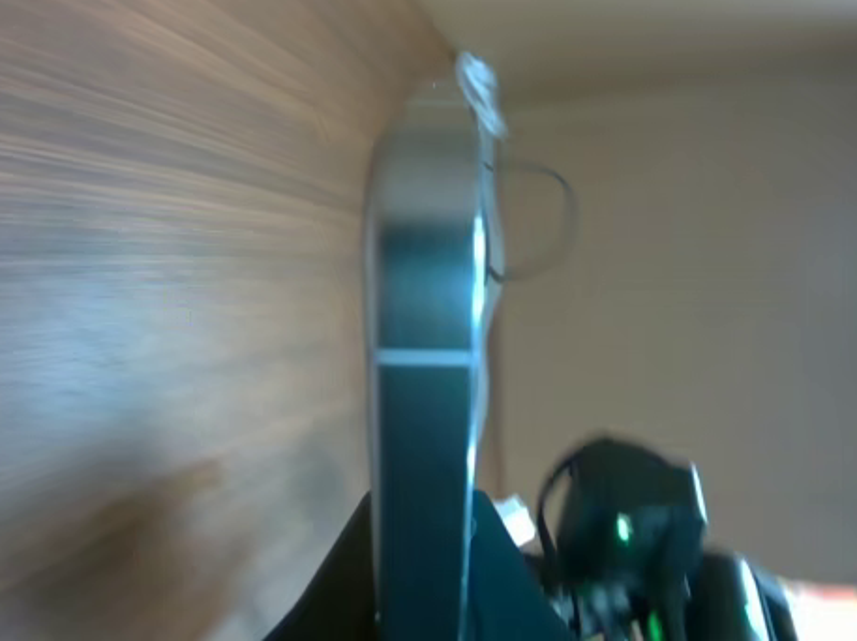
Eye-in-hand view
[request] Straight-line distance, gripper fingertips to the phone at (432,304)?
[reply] 2.1 inches
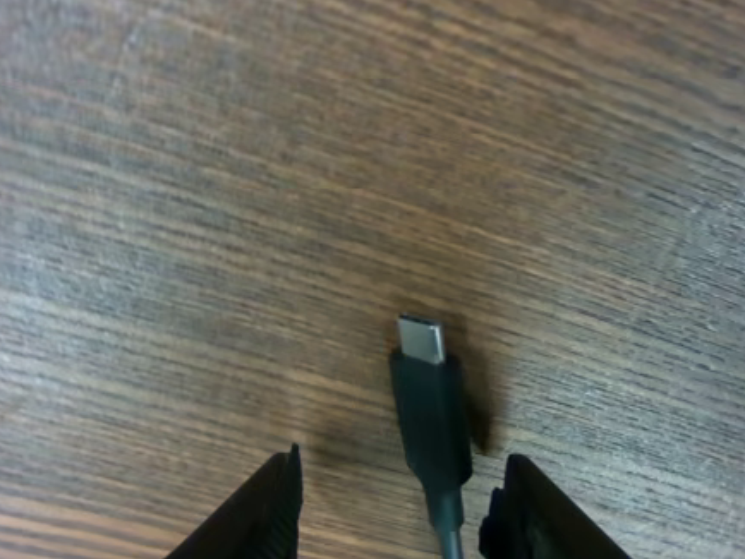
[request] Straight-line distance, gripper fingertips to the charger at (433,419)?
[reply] 0.5 inches
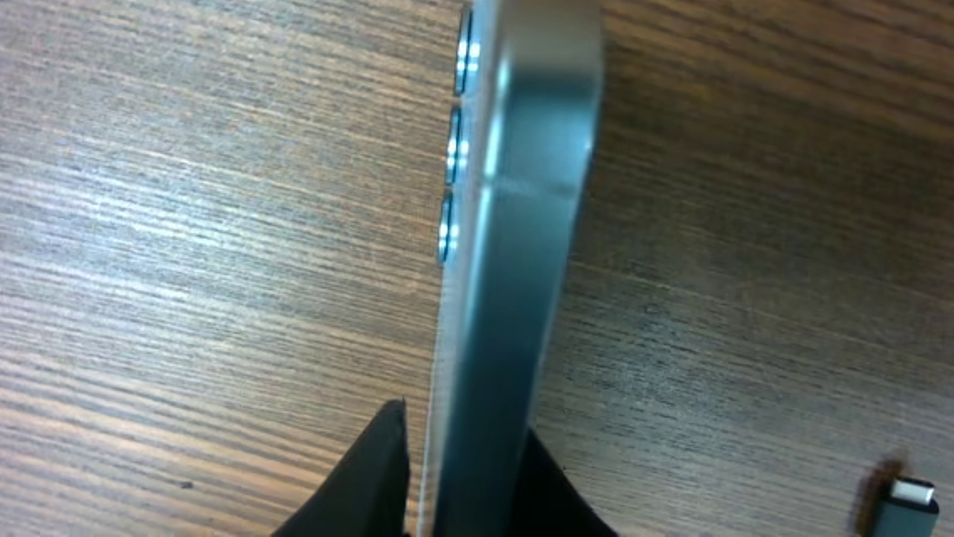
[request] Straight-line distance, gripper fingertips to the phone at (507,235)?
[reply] 2.2 inches
